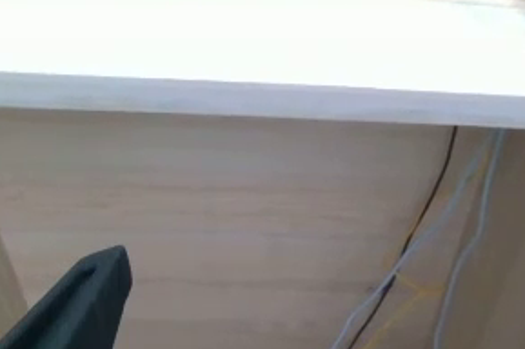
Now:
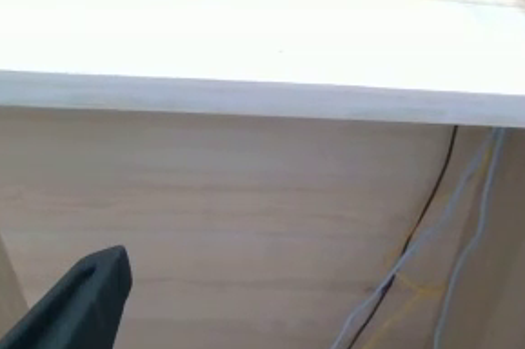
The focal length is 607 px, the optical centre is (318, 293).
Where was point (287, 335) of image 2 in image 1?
[288, 335]
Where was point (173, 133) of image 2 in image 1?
[173, 134]
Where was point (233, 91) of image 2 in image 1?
[231, 92]
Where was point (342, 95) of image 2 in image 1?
[340, 96]
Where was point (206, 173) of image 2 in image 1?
[206, 174]
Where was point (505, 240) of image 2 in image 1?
[505, 241]
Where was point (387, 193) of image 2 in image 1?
[387, 194]
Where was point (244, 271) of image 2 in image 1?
[244, 272]
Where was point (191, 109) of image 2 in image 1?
[189, 110]
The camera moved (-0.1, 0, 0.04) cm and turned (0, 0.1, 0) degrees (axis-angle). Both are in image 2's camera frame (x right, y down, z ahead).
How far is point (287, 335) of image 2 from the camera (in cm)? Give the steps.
Same point in image 1: (288, 335)
Lens distortion: small
Corrected for the turn = (288, 335) rotated by (0, -0.1, 0) degrees = (287, 335)
Disparity in x = 287 - 287 = 0 px, too small to triangulate
Depth by eye ≈ 114.6 cm
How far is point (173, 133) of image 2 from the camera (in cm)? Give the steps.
Same point in image 1: (173, 134)
Lens distortion: small
Corrected for the turn = (173, 134) rotated by (0, -0.1, 0) degrees = (172, 134)
Disparity in x = 172 - 173 = -1 px, too small to triangulate
Depth by eye ≈ 82.2 cm
